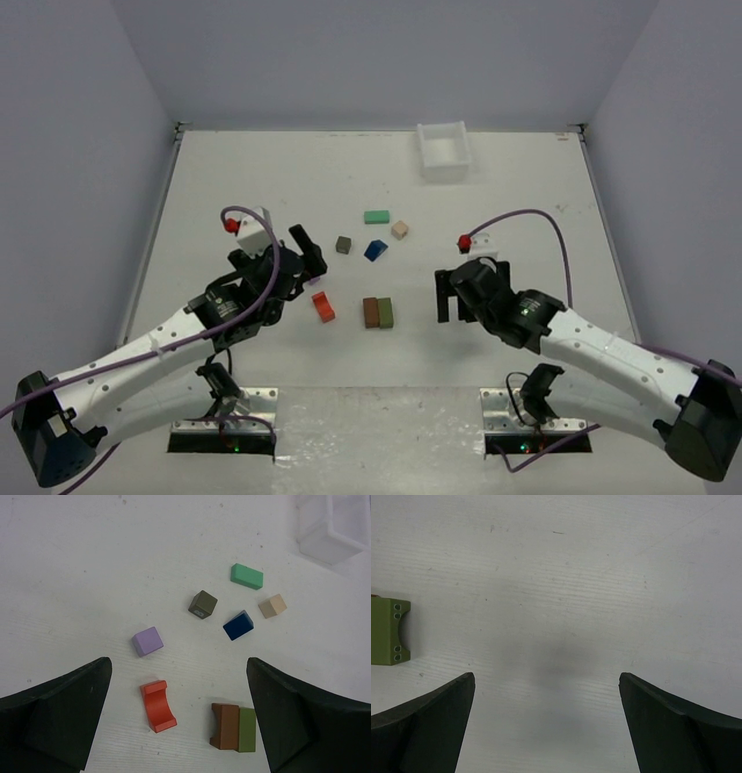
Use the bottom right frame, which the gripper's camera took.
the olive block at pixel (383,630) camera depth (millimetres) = 209
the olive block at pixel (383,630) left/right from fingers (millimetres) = left 145
